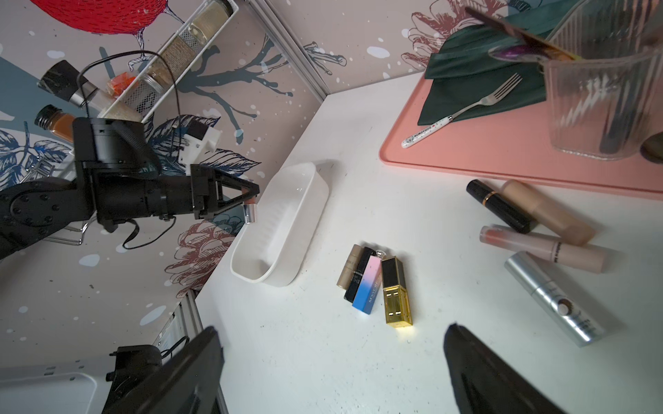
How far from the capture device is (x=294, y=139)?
0.81m

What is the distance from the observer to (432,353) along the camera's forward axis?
0.809ft

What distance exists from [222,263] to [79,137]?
42.6 centimetres

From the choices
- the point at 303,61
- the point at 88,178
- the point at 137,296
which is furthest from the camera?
the point at 303,61

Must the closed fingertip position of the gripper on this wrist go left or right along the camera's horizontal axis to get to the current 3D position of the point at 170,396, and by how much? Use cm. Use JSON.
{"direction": "left", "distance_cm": 4.7}

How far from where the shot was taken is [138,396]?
0.06 metres

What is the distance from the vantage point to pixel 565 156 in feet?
0.85

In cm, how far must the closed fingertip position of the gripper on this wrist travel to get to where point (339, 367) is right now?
25.2

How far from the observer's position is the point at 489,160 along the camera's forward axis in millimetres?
311

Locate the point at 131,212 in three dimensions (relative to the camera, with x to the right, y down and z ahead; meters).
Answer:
(-0.274, 0.010, 0.316)

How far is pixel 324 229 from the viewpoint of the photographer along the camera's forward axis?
450 millimetres

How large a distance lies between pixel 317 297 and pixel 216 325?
0.29 meters

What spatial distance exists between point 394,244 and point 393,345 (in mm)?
121

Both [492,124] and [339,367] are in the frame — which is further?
[492,124]

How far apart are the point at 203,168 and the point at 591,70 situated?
0.43m

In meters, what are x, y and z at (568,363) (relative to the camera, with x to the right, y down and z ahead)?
(0.191, 0.121, 0.188)

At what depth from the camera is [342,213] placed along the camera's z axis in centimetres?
44.0

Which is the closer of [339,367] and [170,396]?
[170,396]

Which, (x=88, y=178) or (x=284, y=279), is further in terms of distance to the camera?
(x=284, y=279)

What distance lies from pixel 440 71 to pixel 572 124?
26.0 cm

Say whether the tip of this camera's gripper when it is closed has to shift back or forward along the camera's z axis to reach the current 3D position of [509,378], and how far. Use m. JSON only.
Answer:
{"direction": "back", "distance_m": 0.029}

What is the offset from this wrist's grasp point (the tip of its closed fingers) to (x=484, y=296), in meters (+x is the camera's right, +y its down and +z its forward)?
(0.158, 0.039, 0.149)

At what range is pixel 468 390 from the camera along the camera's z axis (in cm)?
8.1

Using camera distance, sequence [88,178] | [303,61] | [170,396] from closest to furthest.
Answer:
[170,396], [88,178], [303,61]

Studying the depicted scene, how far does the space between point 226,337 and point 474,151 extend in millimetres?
546

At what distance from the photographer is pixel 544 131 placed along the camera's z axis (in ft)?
0.94

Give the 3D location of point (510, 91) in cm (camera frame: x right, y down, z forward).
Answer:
(25.6, -15.1, 33.4)
